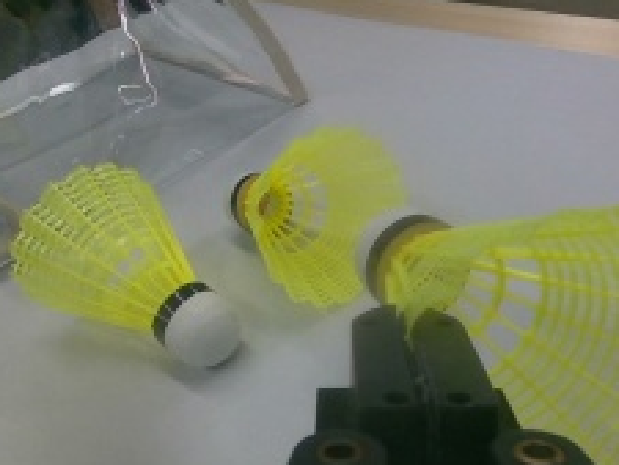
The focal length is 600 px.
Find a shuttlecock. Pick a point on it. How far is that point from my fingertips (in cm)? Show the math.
Where the fingertips would meet: pixel (395, 364), depth ≈ 11.2 cm
Shuttlecock: pixel (100, 262), depth ≈ 20.7 cm
Forward = object depth - fingertip depth = 20.7 - 11.2 = 9.5 cm
Right of the fingertips ≈ -9.5 cm
Down from the fingertips ≈ -2.8 cm
Distance = √(forward² + right² + down²) = √(9.5² + (-9.5)² + (-2.8)²) = 13.7 cm
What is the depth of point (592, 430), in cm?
15.0
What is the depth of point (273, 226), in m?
0.240
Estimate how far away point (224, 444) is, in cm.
19.1
